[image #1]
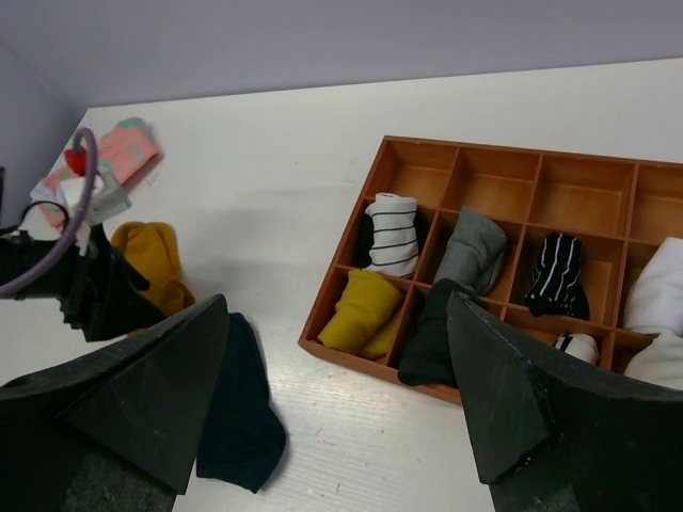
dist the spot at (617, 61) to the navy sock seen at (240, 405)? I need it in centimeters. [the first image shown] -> 59.3
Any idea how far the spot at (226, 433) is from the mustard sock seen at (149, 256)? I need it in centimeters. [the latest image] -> 26.8
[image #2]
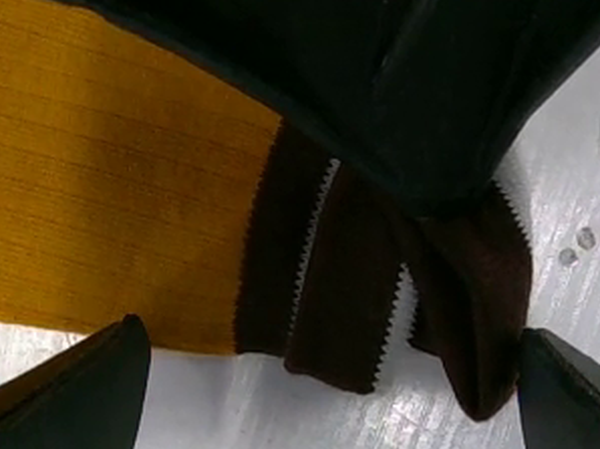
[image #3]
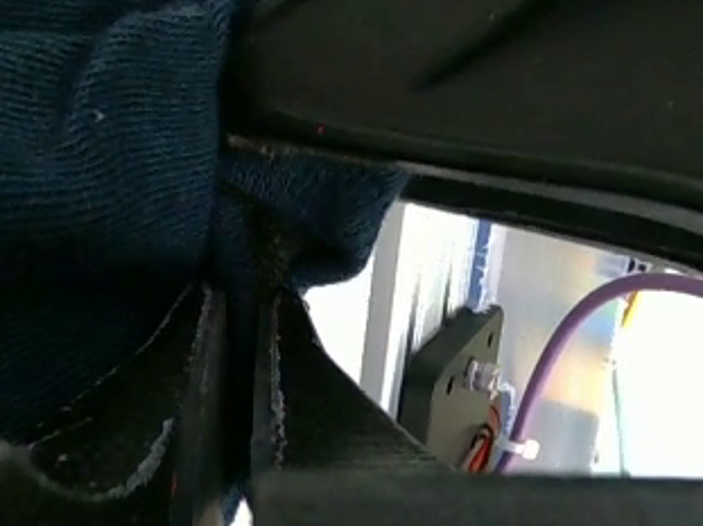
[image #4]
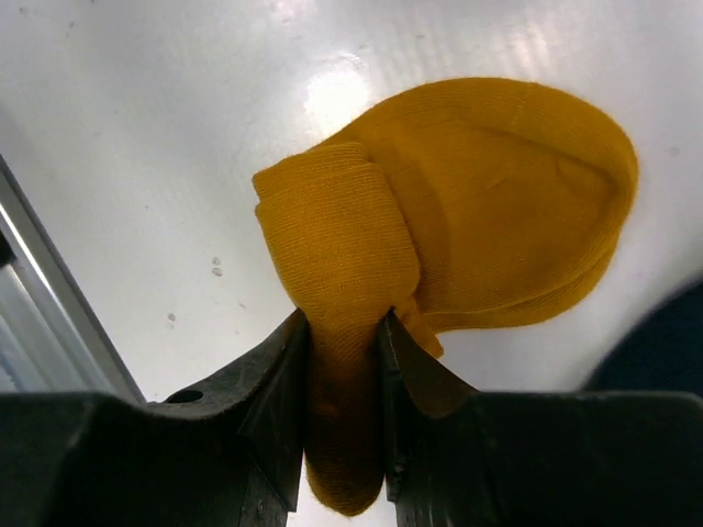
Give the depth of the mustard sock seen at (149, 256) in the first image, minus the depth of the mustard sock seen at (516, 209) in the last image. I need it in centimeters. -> 41.2
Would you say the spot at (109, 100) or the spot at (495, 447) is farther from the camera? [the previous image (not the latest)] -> spot at (495, 447)
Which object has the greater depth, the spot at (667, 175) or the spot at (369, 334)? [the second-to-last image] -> spot at (369, 334)
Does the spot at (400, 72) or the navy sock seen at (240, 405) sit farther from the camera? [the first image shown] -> spot at (400, 72)
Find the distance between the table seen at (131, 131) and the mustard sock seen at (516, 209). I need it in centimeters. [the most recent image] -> 16.0
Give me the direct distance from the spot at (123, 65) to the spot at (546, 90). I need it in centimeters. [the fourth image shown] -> 16.3
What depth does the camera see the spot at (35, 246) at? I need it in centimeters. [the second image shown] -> 15.5
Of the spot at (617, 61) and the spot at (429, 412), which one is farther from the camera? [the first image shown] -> spot at (617, 61)
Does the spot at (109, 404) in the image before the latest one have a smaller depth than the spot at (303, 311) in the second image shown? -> Yep.
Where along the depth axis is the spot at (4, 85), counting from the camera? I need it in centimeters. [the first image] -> 71.6
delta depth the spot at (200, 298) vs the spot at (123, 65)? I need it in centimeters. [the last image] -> 2.8
